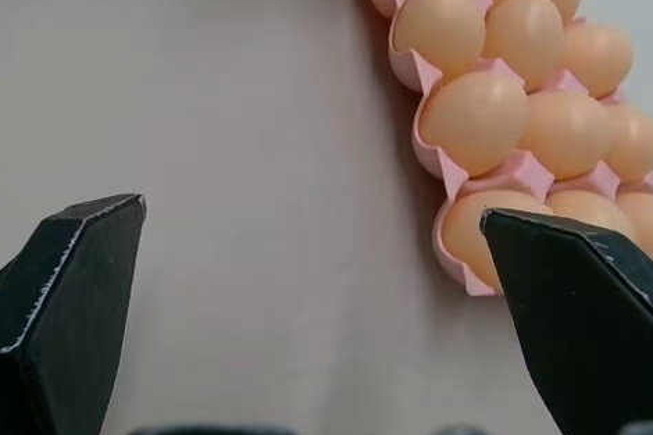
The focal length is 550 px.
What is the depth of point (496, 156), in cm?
21.6
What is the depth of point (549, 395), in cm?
8.4
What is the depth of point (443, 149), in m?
0.220
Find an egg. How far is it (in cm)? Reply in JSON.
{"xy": [473, 118], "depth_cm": 21.5}
